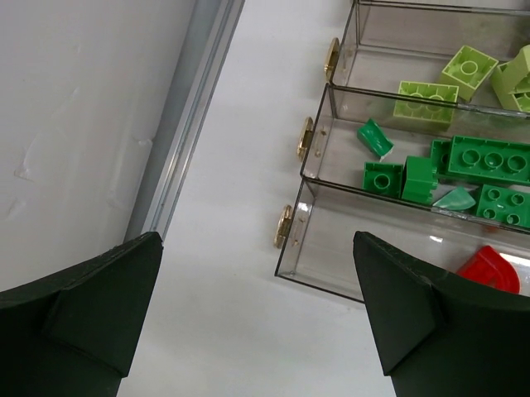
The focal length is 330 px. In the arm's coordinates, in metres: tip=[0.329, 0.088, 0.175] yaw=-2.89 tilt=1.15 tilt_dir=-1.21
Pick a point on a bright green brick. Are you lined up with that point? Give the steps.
Bright green brick: at (479, 160)
Going straight down, the gripper lands at: (306, 261)
Error right in the picture ≈ 0.146 m
Error up in the picture ≈ 0.073 m
Picture right, in the arm's axes = (cos(yaw), sin(yaw)) = (cos(-2.89), sin(-2.89)) = (-0.969, -0.249)
Picture up, in the arm's axes = (-sin(yaw), cos(yaw)) = (0.249, -0.969)
Move = error right · picture right + error up · picture up = 0.146 · (-0.969, -0.249) + 0.073 · (0.249, -0.969) = (-0.123, -0.107) m
Target = tip + move = (0.329, 0.088) + (-0.123, -0.107) = (0.206, -0.019) m
Distance to move = √((-0.123)² + (-0.107)²) = 0.163 m
Lined up (within 0.02 m)? 0.163 ≥ 0.02, so no
